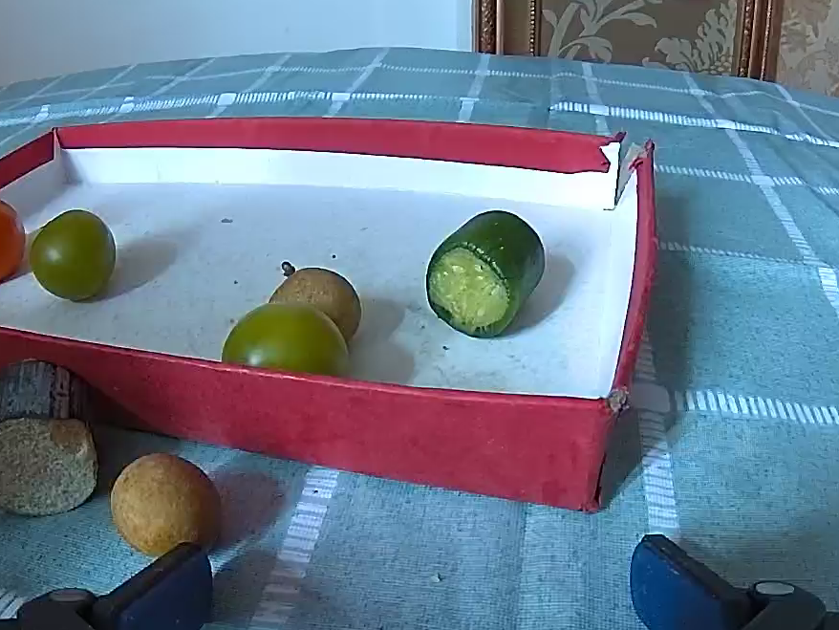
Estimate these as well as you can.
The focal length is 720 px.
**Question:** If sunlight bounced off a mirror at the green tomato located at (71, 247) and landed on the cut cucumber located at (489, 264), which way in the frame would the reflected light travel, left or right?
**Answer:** Right

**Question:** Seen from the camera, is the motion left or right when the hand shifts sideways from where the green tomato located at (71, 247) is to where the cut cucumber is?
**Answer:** Right

